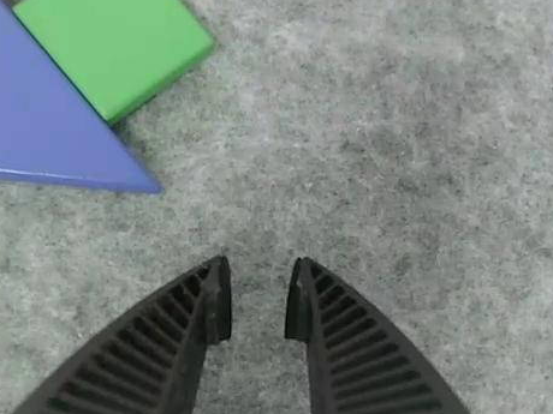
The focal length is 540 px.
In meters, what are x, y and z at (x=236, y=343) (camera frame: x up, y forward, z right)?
(-0.036, 0.144, -0.011)

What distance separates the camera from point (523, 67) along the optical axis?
6.85 inches

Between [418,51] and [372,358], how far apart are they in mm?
105

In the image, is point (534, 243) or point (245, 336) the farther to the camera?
point (534, 243)

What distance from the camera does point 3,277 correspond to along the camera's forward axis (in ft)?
0.435

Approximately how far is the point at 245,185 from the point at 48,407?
0.080 metres

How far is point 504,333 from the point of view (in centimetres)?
16.4

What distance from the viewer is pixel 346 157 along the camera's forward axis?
0.515 ft

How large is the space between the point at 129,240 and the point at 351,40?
86mm

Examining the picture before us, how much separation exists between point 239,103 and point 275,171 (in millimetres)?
21

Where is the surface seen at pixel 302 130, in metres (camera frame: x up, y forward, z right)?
(0.022, 0.154, 0.007)

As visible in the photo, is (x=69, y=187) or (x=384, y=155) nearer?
(x=69, y=187)

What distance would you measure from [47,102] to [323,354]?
8.6cm

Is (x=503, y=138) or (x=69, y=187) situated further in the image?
(x=503, y=138)

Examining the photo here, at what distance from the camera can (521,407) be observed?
6.42 inches

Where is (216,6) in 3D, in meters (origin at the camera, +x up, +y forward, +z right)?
(0.057, 0.152, -0.017)

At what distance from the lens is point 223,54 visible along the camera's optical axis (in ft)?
0.494

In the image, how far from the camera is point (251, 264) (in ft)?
0.485

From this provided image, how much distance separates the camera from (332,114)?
15.7cm

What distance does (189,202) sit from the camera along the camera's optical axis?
0.476 feet

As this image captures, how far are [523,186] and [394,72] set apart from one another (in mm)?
54

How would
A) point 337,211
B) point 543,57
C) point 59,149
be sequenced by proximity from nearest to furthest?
1. point 59,149
2. point 337,211
3. point 543,57

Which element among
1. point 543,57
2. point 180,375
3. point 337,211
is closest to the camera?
point 180,375
